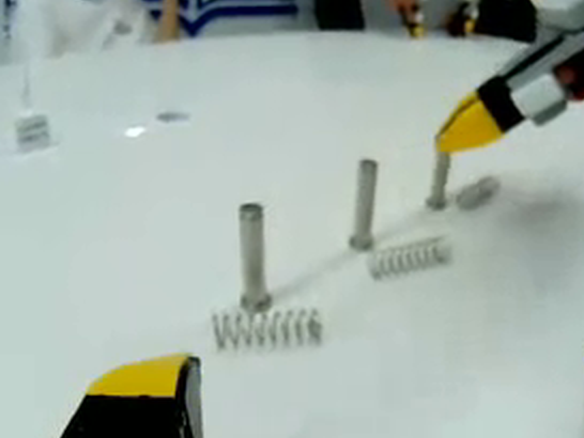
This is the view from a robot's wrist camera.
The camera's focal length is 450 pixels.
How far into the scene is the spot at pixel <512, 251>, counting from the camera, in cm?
28.1 cm.
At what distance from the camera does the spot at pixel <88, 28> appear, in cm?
114.7 cm.
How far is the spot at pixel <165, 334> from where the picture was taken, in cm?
21.9 cm.
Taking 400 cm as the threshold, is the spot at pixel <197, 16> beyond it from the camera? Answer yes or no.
No.
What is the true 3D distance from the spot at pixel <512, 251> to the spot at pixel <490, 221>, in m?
0.042 m.
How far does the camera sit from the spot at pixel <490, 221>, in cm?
31.7 cm.
